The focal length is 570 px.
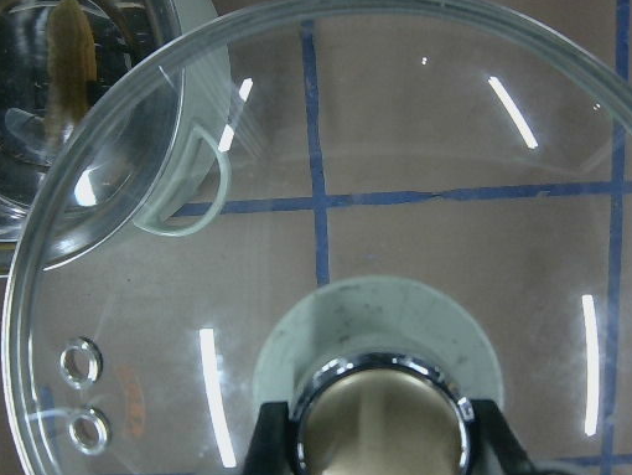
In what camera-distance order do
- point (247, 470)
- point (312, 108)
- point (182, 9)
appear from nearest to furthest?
point (247, 470)
point (182, 9)
point (312, 108)

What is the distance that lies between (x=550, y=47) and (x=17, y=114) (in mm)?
376

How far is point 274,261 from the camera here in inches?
15.91

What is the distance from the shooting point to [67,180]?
186 millimetres

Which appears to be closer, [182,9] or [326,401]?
[326,401]

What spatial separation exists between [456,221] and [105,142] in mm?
317

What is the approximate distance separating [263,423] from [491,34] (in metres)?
0.117

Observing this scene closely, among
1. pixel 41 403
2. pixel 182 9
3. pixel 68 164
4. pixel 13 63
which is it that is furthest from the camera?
pixel 13 63

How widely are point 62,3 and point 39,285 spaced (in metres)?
0.323

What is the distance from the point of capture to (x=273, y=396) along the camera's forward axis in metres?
0.153

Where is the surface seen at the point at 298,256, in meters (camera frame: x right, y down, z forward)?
(-0.013, 0.014, 0.425)

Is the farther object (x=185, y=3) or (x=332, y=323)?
(x=185, y=3)

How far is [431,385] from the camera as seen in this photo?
5.30 inches

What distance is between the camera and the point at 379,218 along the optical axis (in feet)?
1.469

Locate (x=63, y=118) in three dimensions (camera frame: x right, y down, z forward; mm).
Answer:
(-181, -86, 417)

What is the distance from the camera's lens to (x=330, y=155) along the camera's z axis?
1.351 ft

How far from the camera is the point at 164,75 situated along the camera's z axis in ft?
0.534

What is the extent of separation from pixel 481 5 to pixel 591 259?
297 mm

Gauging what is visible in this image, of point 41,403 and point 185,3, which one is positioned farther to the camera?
point 185,3

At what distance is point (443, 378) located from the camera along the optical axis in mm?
136

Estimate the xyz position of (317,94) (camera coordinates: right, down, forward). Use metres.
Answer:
(0.001, -0.091, 0.365)

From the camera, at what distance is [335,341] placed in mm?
153

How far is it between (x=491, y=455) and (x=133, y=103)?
131mm
